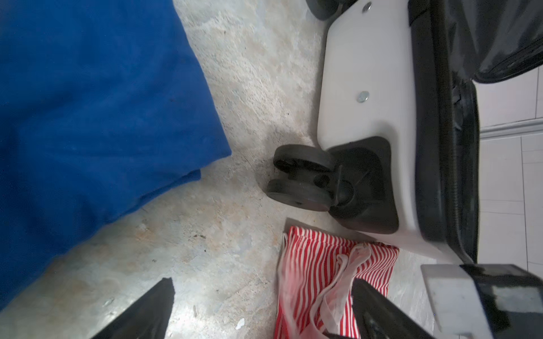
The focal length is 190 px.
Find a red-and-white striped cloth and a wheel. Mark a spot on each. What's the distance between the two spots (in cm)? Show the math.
Red-and-white striped cloth: at (312, 250), depth ≈ 21.3 cm
Wheel: at (300, 194), depth ≈ 14.8 cm
Gap across the image ≈ 6.8 cm
Depth gap = 21.3 - 14.8 = 6.5 cm
Straight-line distance = √(gap across the image² + depth gap²) = √(6.8² + 6.5²) = 9.4 cm
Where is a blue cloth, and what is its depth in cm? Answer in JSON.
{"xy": [112, 132], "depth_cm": 9.2}
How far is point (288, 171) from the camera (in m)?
0.183
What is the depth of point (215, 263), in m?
0.150
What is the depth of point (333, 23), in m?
0.231
